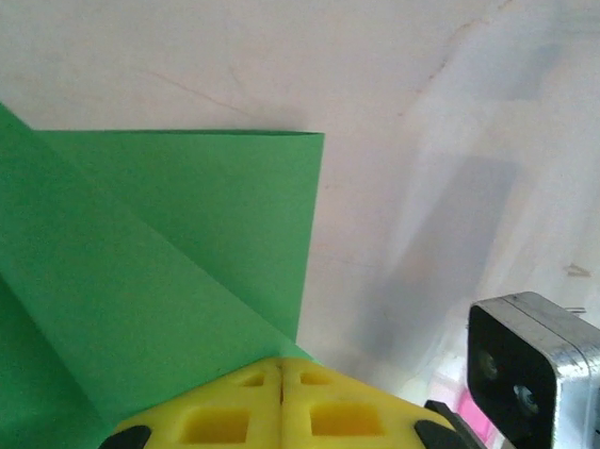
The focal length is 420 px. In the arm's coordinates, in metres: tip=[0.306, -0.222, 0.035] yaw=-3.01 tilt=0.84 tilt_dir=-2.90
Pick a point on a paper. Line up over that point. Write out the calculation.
Paper: at (141, 255)
Going straight down, the gripper lands at: (226, 345)
Error right in the image ≈ -0.024 m
Error up in the image ≈ 0.037 m
Image right, in the arm's axes = (cos(yaw), sin(yaw)) = (cos(-3.01), sin(-3.01)) = (-0.991, -0.131)
Image up, in the arm's axes = (-sin(yaw), cos(yaw)) = (0.131, -0.991)
Move = error right × image right + error up × image up = -0.024 × (-0.991, -0.131) + 0.037 × (0.131, -0.991) = (0.029, -0.034) m
Goal = tip + move = (0.306, -0.222) + (0.029, -0.034) = (0.335, -0.256) m
Length of the move = √(0.029² + (-0.034)²) = 0.045 m
Lined up to begin with (within 0.02 m)? 0.045 ≥ 0.02, so no
